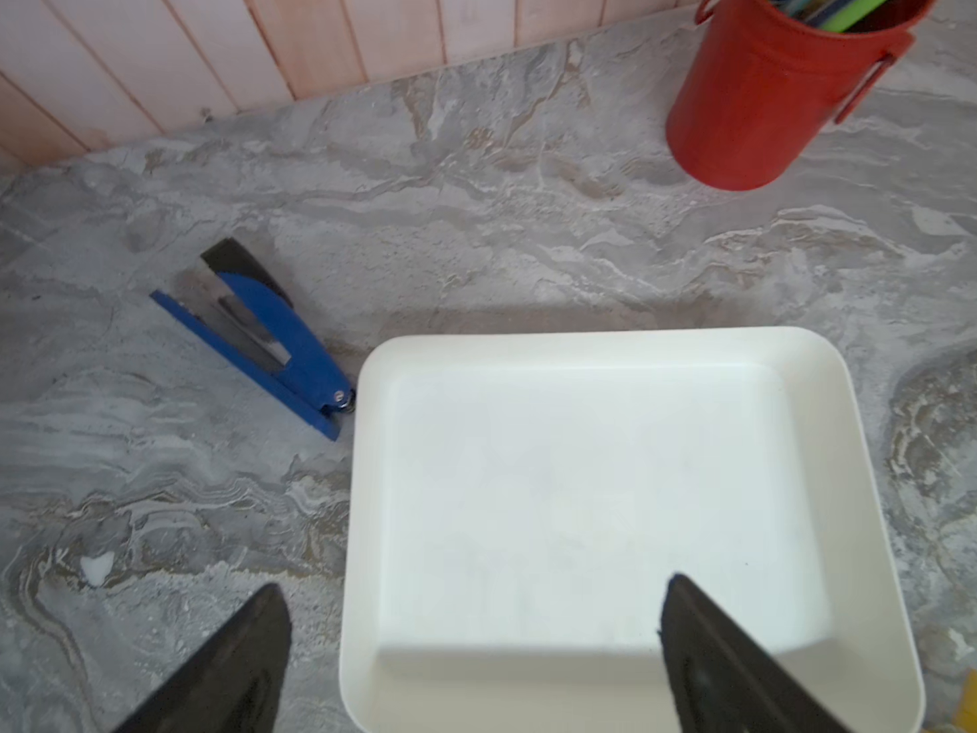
<question>How far should you strafe to line up with the blue stapler @ (256, 336) in cm?</question>
<answer>Left 14 centimeters.</answer>
<question>how much to nudge the hand left or right for the empty white storage box @ (595, 488)
Give it in cm.</question>
<answer>Right 7 centimeters.</answer>
<question>How much does the wrist need to advance for the fingertips to be even with the blue stapler @ (256, 336) in cm?</question>
<answer>19 centimeters.</answer>
